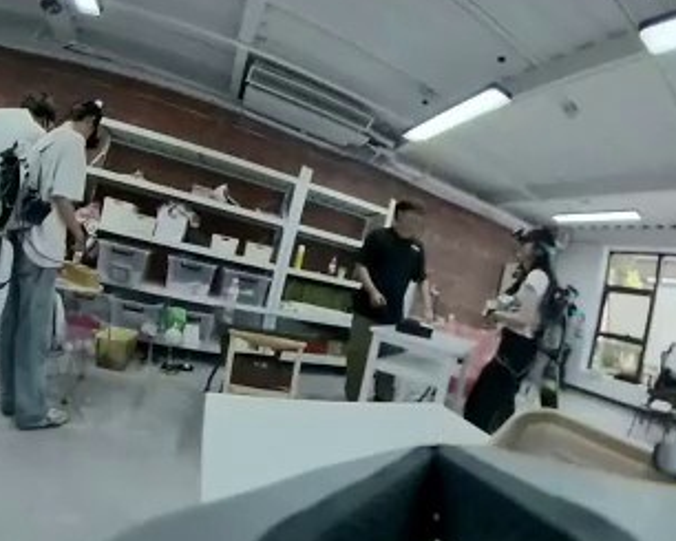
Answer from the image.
How far into the scene is point (x=153, y=367), counting from the camera?
About 8.9 feet.
How far into the scene is point (x=465, y=25), counting from the camera?
About 6.2 feet.
How far into the scene is point (x=531, y=89), counting from the camera?
About 6.6 feet.
How far into the scene is point (x=672, y=272), counting from the camera?
About 11.1 feet.
How far into the scene is point (x=500, y=89), counting from the camera?
About 6.3 feet.
How far into the scene is point (x=626, y=120), counting from the camera?
About 6.6 feet.
how far between point (x=531, y=89) and point (x=672, y=272)
About 13.2 feet.
